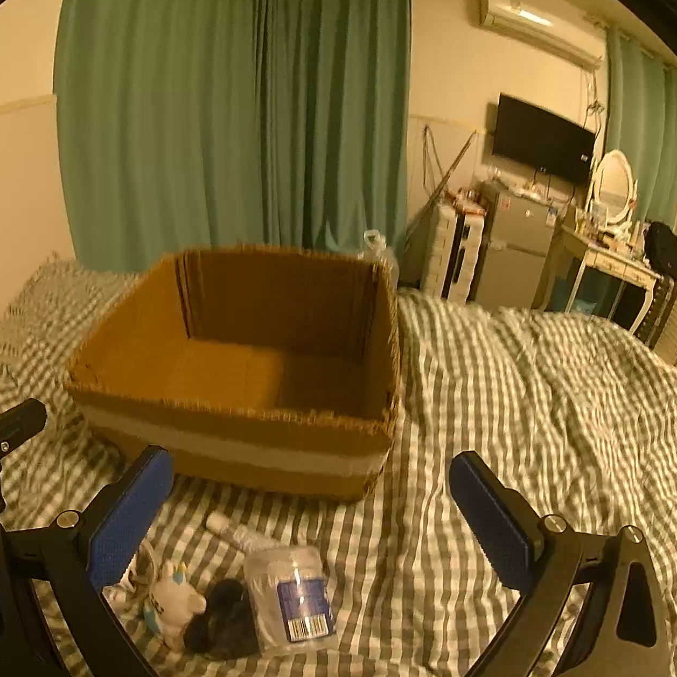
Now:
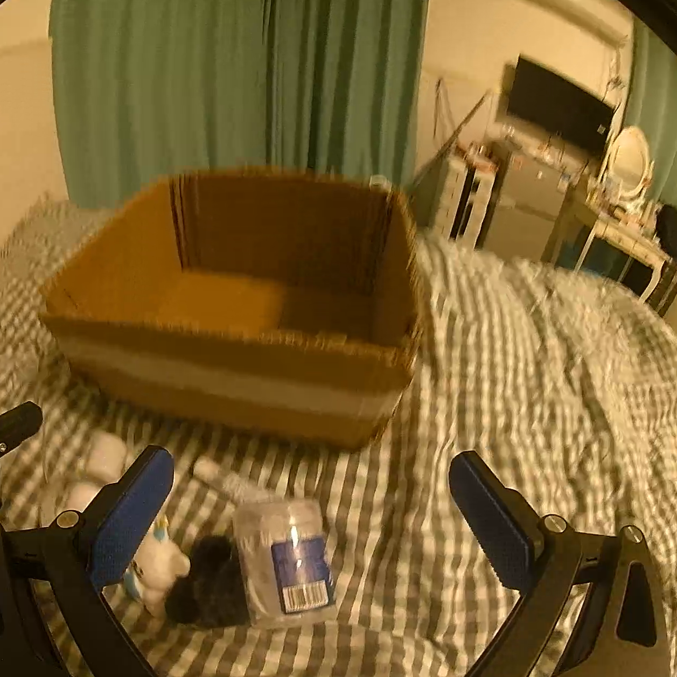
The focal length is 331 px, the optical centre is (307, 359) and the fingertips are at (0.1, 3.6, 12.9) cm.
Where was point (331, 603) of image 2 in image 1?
[332, 633]
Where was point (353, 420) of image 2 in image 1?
[345, 479]
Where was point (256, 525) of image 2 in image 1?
[264, 569]
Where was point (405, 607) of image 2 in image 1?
[400, 638]
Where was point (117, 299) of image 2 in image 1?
[131, 369]
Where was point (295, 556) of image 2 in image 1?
[299, 593]
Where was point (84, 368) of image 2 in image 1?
[106, 434]
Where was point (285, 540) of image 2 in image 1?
[289, 580]
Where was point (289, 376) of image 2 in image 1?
[287, 445]
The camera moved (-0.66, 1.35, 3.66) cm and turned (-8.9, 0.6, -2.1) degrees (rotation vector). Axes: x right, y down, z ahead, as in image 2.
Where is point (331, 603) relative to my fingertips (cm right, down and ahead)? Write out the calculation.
In image 1: (332, 633)
Lens distortion: too large to triangulate
Depth by eye ~ 15.7 cm
Right of the camera ~ 1.5 cm
Down from the camera ~ 14.5 cm
Offset = (right, down, depth) - fingertips = (1.5, 14.5, 15.7) - (0.1, 3.6, 12.9) = (1.4, 10.9, 2.8) cm
Between the fingers? no
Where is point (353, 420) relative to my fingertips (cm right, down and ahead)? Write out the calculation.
In image 1: (345, 479)
Lens distortion: too large to triangulate
Depth by eye ~ 22.5 cm
Right of the camera = (x - centre x) * depth / focal length = (353 - 307) * 22.5 / 331 = 3.1 cm
Down from the camera = (y - centre y) * depth / focal length = (420 - 359) * 22.5 / 331 = 4.1 cm
Offset = (right, down, depth) - fingertips = (3.1, 4.1, 22.5) - (0.1, 3.6, 12.9) = (3.0, 0.5, 9.6) cm
Between the fingers? no
